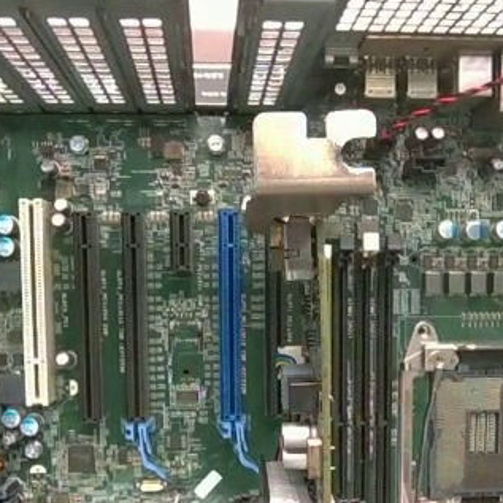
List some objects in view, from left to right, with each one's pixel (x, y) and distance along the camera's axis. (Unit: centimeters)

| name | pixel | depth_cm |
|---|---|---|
| blue capacitor | [10, 418] | 26.6 |
| blue capacitor | [30, 426] | 26.8 |
| white PCI slot | [34, 213] | 25.4 |
| black PCIe slot | [88, 272] | 26.5 |
| black PCIe slot | [134, 241] | 26.6 |
| black RAM slot | [180, 221] | 26.4 |
| blue PCIe slot | [232, 418] | 26.9 |
| black PCIe slot | [275, 326] | 27.6 |
| black PCIe slot | [343, 478] | 28.2 |
| blue capacitor | [446, 230] | 27.4 |
| blue capacitor | [475, 230] | 27.5 |

